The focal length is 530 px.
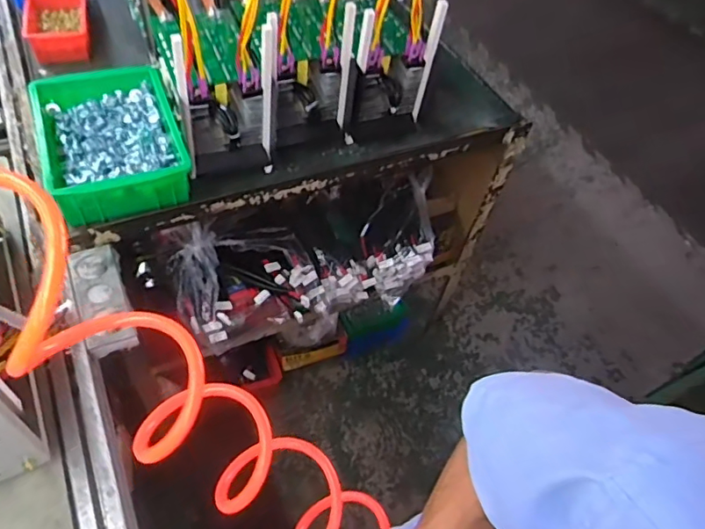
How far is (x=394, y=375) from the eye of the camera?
1.47 m

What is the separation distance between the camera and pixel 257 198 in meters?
0.77

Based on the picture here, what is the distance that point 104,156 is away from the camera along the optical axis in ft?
2.40

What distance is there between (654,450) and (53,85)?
0.85 m

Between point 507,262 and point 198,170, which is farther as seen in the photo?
point 507,262

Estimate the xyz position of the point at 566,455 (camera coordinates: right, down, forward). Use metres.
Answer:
(0.112, 0.100, 0.280)

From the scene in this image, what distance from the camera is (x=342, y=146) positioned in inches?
33.94

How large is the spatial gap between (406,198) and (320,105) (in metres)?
0.37

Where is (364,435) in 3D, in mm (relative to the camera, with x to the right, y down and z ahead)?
(31, 440, 1356)

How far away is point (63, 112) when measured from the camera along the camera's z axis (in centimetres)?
76.7

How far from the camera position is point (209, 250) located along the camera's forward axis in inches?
36.66

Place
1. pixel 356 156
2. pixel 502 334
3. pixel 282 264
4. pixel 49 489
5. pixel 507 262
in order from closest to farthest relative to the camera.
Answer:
1. pixel 49 489
2. pixel 356 156
3. pixel 282 264
4. pixel 502 334
5. pixel 507 262

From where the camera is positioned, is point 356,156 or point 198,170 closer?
point 198,170

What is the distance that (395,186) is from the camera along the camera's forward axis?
3.685 feet

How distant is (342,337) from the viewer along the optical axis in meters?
1.34

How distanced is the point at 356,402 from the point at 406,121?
32.44 inches

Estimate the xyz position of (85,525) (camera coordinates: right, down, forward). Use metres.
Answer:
(-0.255, 0.249, 0.491)

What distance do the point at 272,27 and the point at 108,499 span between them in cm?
56.6

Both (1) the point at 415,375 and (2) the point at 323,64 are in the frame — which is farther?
(1) the point at 415,375

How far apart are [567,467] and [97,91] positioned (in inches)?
31.83

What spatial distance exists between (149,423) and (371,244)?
0.81 m

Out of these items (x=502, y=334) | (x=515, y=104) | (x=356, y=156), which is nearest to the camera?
(x=356, y=156)

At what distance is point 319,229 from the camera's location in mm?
1036
